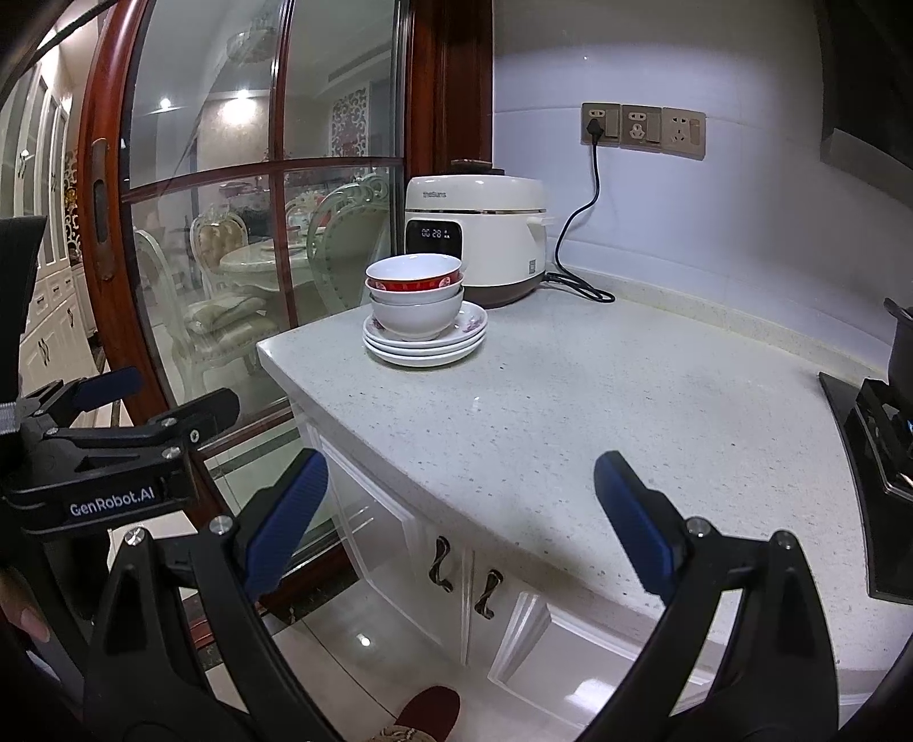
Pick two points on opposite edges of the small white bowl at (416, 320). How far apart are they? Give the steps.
Real span: about 8.5 cm
Edge pixels: (378, 321), (457, 312)
Span in pixels = sqrt((457 - 378)^2 + (321 - 312)^2) = 80 px
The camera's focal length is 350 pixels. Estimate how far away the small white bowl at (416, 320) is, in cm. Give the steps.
Depth = focal length * real span / span in pixels = 350 * 8.5 / 80 = 37.2 cm
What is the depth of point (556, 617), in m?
0.221
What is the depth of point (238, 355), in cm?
56.8
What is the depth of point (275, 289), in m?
0.590
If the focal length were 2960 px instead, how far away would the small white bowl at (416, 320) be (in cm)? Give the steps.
Depth = focal length * real span / span in pixels = 2960 * 8.5 / 80 = 314.5 cm
